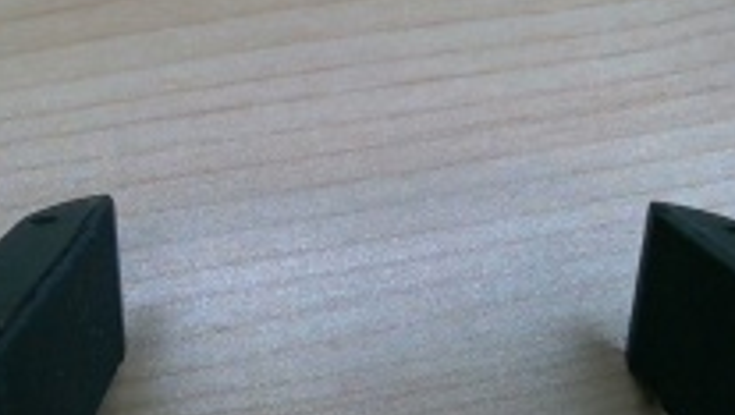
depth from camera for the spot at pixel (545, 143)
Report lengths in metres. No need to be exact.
0.13m
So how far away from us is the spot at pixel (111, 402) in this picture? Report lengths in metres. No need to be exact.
0.10m
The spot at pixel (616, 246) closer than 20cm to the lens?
Yep
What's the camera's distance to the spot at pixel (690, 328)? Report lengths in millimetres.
84mm
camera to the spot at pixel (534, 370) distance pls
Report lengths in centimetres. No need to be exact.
11cm
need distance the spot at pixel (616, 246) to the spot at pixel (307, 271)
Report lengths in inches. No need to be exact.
2in
